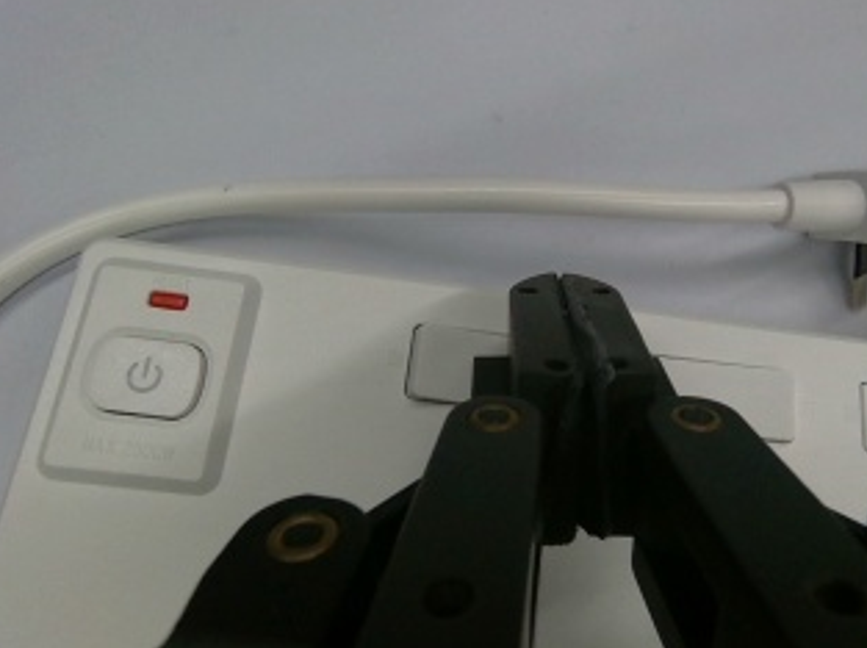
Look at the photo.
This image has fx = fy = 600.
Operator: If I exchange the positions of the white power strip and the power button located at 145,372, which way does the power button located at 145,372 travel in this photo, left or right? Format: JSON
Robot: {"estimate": "right"}
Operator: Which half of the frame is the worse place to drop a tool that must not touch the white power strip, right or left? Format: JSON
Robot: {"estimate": "left"}
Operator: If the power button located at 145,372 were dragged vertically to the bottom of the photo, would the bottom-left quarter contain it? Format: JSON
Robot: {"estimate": "yes"}
